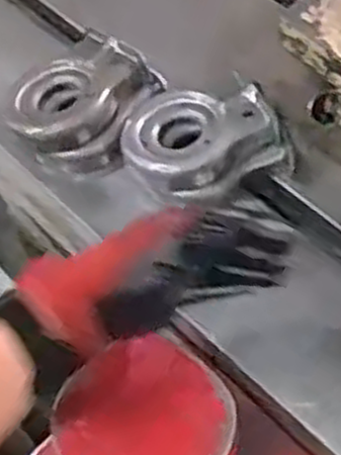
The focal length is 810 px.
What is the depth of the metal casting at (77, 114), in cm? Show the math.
Opposite edges: (120, 40), (47, 166)
Actual span: about 13.1 cm
Span in pixels = sqrt((120 - 47)^2 + (166 - 40)^2) = 146 px
Depth = focal length * actual span / span in pixels = 810 * 13.1 / 146 = 72.7 cm
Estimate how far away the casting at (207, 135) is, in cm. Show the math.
Opposite edges: (119, 146), (291, 147)
Actual span: about 14.9 cm
Span in pixels = sqrt((291 - 119)^2 + (147 - 146)^2) = 172 px
Depth = focal length * actual span / span in pixels = 810 * 14.9 / 172 = 70.2 cm
